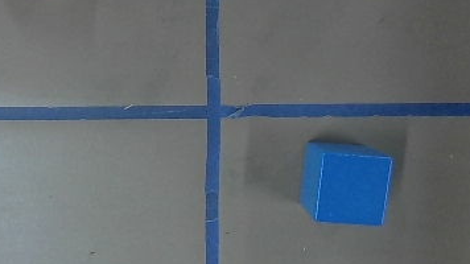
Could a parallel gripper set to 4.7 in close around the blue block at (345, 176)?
yes
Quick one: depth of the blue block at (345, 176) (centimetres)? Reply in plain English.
In camera coordinates, the blue block at (345, 176) has a depth of 42.1 cm.
